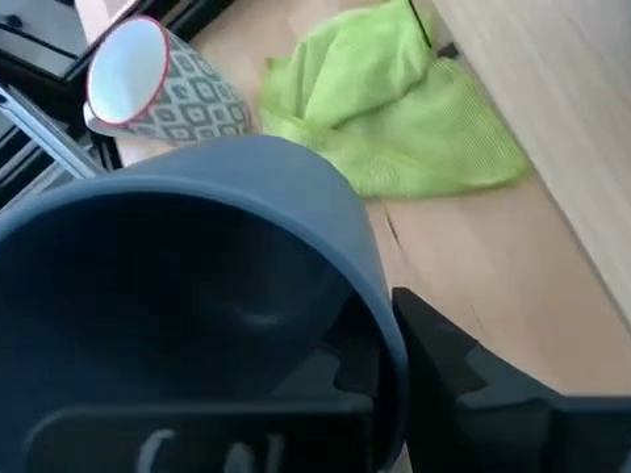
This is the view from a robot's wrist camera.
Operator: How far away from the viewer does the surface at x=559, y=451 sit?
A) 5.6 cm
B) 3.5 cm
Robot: B) 3.5 cm
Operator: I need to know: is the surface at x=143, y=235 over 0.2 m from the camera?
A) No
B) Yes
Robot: A) No
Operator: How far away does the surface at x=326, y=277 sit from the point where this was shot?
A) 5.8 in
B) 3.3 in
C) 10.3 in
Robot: A) 5.8 in
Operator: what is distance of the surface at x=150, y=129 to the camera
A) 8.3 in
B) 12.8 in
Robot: B) 12.8 in
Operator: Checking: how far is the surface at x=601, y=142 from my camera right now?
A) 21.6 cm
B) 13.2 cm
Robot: B) 13.2 cm
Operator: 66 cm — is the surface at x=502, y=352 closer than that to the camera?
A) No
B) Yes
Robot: B) Yes
